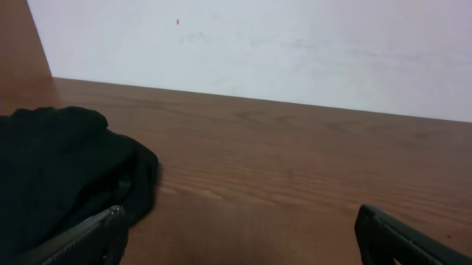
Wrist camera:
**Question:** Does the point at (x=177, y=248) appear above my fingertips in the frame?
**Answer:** No.

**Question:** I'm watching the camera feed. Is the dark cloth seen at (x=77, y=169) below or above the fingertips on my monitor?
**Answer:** Above.

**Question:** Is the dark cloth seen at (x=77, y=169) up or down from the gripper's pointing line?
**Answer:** Down.

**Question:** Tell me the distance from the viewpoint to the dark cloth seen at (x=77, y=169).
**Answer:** 21 centimeters.

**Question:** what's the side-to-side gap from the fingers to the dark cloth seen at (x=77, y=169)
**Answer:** 14 centimeters to the left.

